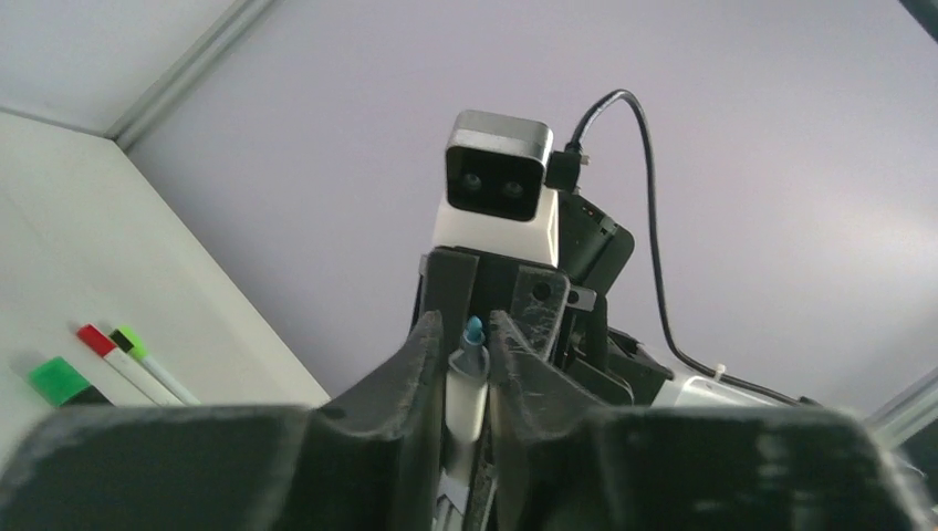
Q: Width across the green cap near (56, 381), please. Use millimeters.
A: about 32 mm
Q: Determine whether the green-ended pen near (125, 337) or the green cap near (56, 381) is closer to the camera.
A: the green cap
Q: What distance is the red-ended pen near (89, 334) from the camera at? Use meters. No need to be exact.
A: about 0.40 m
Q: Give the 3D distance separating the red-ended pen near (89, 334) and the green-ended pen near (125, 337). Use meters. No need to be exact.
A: about 0.03 m
